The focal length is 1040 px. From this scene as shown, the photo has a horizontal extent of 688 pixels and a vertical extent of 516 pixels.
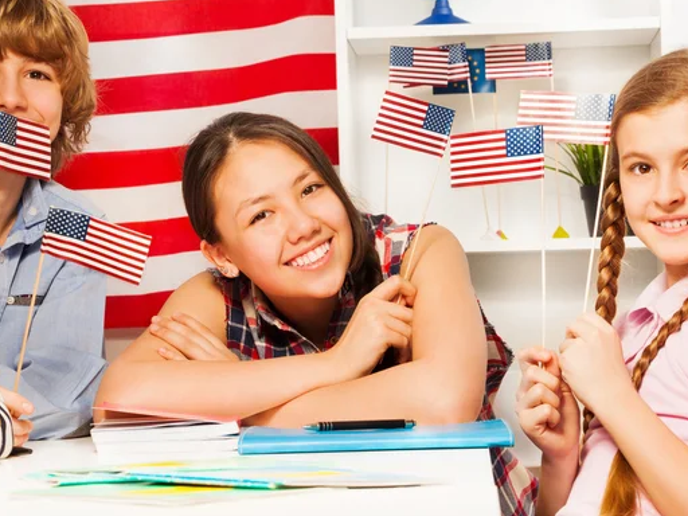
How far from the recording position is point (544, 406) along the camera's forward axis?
1486 mm

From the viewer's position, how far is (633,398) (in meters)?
1.33

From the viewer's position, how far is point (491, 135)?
6.52 ft

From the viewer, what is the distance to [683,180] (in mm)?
1442

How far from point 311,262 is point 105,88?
1.39 metres

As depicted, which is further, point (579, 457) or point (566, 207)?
point (566, 207)

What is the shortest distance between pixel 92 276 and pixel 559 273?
4.04 feet

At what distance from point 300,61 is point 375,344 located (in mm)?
1375

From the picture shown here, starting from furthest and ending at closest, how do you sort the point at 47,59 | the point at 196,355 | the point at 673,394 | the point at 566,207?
the point at 566,207, the point at 47,59, the point at 196,355, the point at 673,394

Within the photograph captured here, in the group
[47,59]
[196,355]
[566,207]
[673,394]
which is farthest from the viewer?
[566,207]

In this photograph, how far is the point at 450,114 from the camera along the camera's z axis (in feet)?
6.96

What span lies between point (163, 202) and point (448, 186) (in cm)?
85

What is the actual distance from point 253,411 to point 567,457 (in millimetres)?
494

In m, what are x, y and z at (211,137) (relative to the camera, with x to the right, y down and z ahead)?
(-0.26, -0.24, 2.06)

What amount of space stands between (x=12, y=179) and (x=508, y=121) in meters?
1.29

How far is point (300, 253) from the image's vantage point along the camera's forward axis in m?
1.95

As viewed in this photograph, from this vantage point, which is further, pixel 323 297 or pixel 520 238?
pixel 520 238

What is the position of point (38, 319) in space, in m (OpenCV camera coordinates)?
(-0.67, 0.13, 2.28)

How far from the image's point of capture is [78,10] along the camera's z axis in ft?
10.2

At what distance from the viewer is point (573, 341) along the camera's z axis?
141 cm

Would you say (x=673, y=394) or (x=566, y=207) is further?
(x=566, y=207)

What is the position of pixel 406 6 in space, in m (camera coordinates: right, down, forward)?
(0.17, -0.69, 2.86)

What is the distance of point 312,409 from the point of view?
63.9 inches
